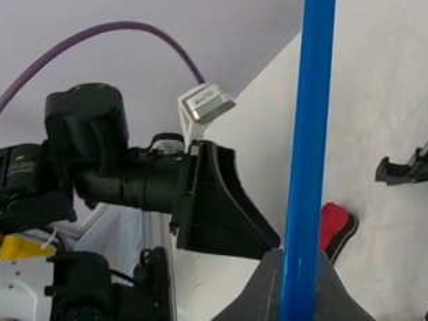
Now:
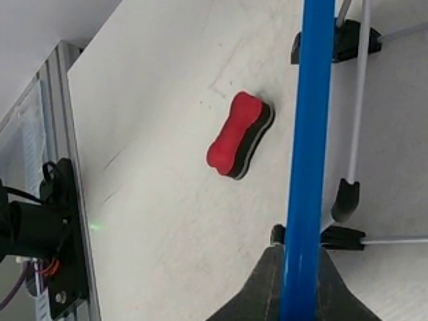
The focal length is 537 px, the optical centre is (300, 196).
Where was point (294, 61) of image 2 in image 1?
[377, 177]
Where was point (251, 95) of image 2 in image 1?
[338, 206]
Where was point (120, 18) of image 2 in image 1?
[217, 128]
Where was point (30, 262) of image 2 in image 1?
out of view
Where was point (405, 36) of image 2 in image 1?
out of view
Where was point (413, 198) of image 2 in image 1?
out of view
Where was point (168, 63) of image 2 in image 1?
[260, 171]
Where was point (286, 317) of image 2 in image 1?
on the gripper
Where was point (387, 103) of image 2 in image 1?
out of view
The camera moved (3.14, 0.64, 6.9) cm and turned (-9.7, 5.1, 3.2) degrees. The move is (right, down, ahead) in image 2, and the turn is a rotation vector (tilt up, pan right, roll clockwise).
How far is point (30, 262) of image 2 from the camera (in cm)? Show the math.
Match in image 1: out of view, so can't triangulate
Depth ≈ 69.0 cm
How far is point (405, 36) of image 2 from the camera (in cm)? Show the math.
Match in image 1: out of view, so can't triangulate
Depth ≈ 38.8 cm
